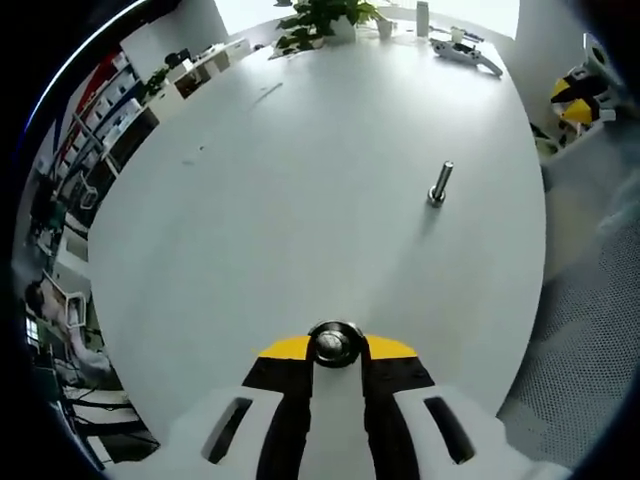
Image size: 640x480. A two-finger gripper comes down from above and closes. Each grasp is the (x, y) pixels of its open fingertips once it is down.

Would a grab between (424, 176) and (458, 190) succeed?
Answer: Yes

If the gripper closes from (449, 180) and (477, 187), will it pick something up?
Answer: No

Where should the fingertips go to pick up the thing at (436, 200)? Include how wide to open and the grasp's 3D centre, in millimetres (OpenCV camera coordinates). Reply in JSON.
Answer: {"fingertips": [[421, 169], [462, 201]], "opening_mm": 53, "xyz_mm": [107, -60, 185]}

